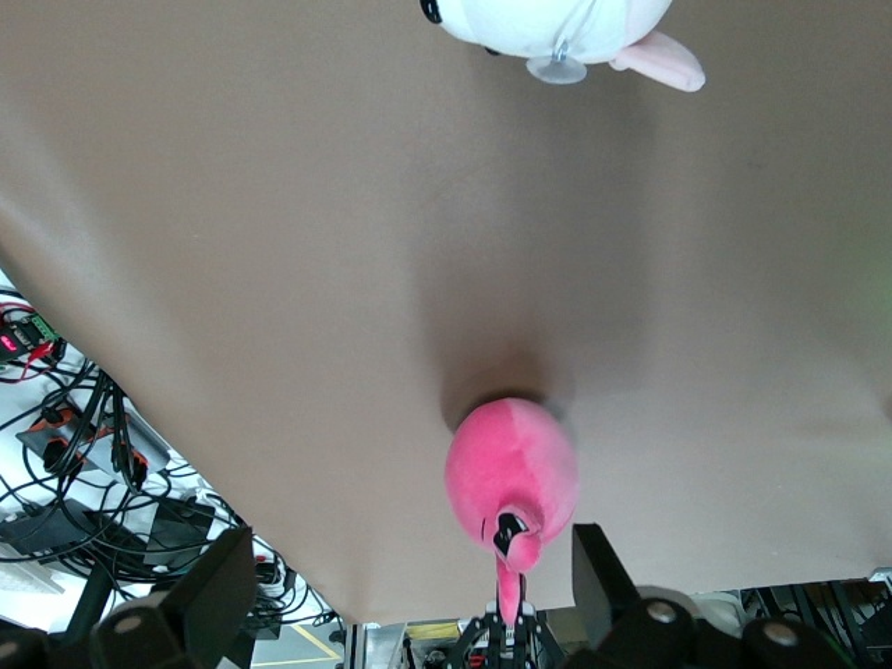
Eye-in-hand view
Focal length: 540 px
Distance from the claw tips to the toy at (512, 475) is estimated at 14.7 inches.
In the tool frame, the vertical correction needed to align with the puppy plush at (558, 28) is 7.1 inches up.
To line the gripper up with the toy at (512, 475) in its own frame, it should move 2.9 inches right and 4.6 inches down.
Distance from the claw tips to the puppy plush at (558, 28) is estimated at 8.0 inches.
